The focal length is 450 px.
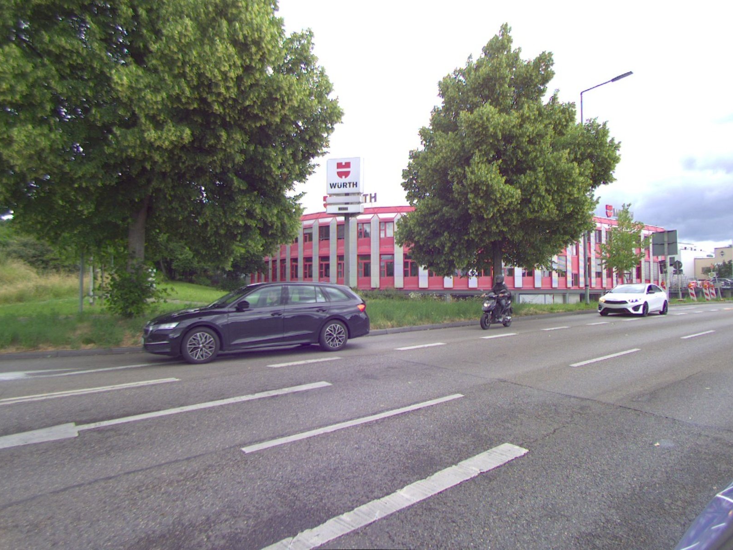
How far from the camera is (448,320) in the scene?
15.4 meters

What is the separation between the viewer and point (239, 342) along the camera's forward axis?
27.9 ft

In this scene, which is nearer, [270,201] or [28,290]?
[270,201]

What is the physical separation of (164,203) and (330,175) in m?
17.0

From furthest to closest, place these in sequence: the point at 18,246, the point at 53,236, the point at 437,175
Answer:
the point at 18,246
the point at 437,175
the point at 53,236

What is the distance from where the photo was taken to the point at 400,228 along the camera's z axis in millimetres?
20707

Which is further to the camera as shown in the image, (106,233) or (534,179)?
(534,179)

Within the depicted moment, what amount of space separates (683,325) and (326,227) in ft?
123

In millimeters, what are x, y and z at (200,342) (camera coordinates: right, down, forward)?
(-2977, 1169, 8173)

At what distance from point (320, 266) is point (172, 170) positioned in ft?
140

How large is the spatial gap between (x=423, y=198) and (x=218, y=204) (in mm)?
9914

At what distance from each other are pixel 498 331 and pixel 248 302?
23.4 ft

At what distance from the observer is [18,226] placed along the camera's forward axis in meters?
11.7

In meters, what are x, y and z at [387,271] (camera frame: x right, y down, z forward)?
(2.17, -0.36, 46.11)

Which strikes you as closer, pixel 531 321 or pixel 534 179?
pixel 531 321

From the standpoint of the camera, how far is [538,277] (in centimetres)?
4052

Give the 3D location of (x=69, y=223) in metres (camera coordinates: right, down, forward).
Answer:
(-7.83, -1.31, 11.98)

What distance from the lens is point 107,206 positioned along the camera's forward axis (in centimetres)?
1164

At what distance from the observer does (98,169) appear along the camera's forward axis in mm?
10078

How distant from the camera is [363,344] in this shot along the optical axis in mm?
10329

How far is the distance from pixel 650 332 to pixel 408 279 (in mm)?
27595

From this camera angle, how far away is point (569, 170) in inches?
657

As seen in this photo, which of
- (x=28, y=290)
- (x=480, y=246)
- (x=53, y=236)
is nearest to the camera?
(x=53, y=236)
